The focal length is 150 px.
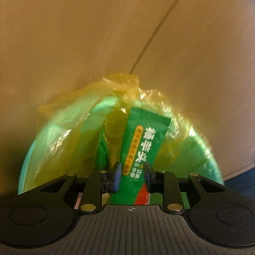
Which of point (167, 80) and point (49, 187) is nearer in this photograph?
point (49, 187)

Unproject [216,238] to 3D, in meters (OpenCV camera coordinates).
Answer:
(0.033, 0.041, 0.035)

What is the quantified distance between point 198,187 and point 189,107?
20.8 cm

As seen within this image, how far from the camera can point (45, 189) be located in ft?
0.238

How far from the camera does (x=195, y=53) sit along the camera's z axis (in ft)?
0.593

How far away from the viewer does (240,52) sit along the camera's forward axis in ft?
0.485

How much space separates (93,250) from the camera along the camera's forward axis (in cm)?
3.6

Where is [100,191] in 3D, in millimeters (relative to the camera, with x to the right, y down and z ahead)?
(-16, 37, 78)

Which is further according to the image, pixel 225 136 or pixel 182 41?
pixel 225 136

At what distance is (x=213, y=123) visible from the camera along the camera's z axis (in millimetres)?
256

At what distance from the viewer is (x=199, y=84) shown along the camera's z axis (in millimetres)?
215

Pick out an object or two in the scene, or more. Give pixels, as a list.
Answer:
- yellow bin liner (84, 117)

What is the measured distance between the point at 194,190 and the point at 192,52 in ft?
0.628

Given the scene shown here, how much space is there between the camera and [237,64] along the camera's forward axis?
0.532 ft

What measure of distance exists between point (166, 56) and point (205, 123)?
0.496 feet

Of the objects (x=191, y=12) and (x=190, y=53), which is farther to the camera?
(x=190, y=53)

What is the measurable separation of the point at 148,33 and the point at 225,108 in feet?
0.608

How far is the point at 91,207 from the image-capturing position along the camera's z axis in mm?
60
